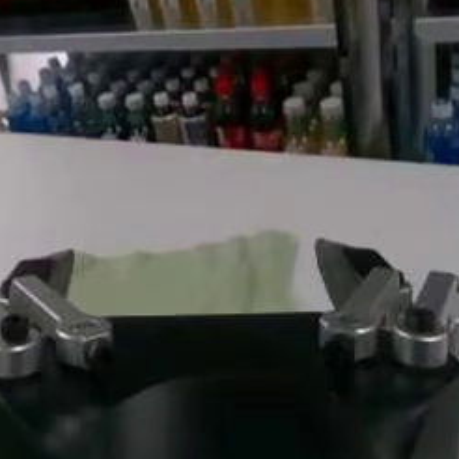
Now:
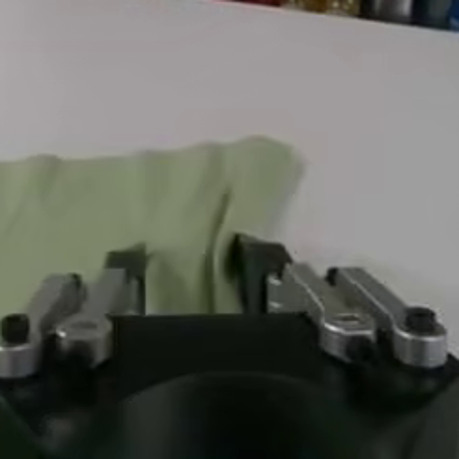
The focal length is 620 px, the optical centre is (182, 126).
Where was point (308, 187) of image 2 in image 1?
[301, 259]
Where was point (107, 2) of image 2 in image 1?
[160, 156]
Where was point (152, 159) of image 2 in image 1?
[204, 251]
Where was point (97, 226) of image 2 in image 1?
[176, 290]
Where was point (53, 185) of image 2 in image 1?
[144, 270]
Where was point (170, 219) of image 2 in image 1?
[219, 283]
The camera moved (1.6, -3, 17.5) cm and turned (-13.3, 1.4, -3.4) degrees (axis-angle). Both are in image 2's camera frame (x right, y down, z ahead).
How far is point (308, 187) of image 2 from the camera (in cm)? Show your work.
In image 1: (301, 259)
Lens distortion: small
Corrected for the turn = (301, 259) rotated by (13.3, -1.4, 3.4) degrees = (279, 119)
Parallax in y = 119 - 187 = -68 px
Pixels from centre = 119 - 126 = -7 px
Depth = (focal length * move down - pixels from centre * move ahead) / parallax = (620 * (-3) - (-7) * 17.5) / (-68) = (-1860 - (-122.5)) / (-68) = -1737.5 / (-68) = 25.6 cm
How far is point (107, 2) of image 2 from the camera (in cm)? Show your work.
In image 1: (160, 156)
Lens distortion: small
Corrected for the turn = (160, 156) rotated by (13.3, -1.4, 3.4) degrees = (147, 9)
Parallax in x = 147 - 107 = 40 px
Pixels from centre = 147 - 182 = -35 px
Depth = (focal length * move right - pixels from centre * move ahead) / parallax = (620 * 1.6 - (-35) * 17.5) / 40 = (992 - (-612.5)) / 40 = 1604.5 / 40 = 40.1 cm
